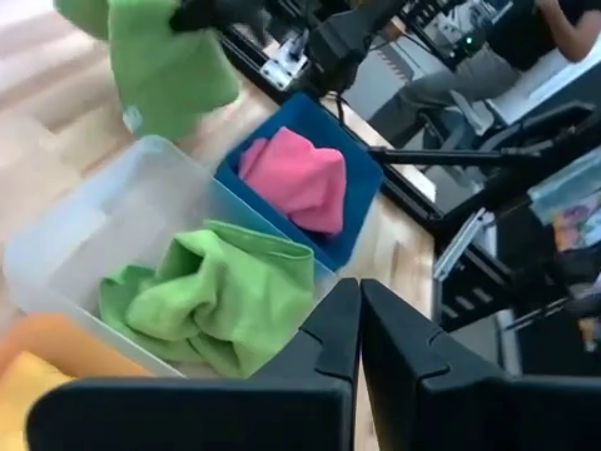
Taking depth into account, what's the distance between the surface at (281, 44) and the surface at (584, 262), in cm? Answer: In the real scene, the surface at (281, 44) and the surface at (584, 262) are separated by 73.0 centimeters, point to point.
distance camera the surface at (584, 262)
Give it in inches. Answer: The camera is separated from the surface at (584, 262) by 29.2 inches.
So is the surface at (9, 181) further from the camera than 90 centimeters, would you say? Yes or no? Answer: no
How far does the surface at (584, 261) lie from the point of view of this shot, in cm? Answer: The z-distance from the camera to the surface at (584, 261) is 74.4 centimeters.
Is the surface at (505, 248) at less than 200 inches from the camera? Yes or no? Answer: yes
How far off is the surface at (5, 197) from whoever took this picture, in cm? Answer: The surface at (5, 197) is at a depth of 35.8 centimeters.
